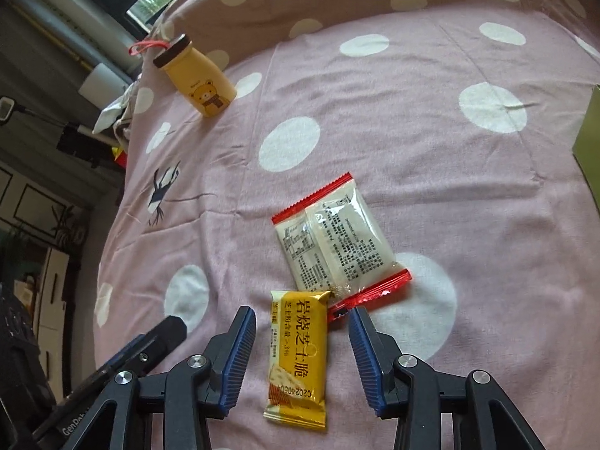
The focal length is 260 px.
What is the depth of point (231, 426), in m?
0.15
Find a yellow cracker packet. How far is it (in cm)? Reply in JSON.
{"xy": [297, 368], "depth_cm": 14.0}
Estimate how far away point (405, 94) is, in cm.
19.8
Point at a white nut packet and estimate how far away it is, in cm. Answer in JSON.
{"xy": [336, 249], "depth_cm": 16.4}
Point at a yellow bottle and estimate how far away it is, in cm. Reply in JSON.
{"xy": [192, 72], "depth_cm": 27.2}
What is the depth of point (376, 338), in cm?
9.1
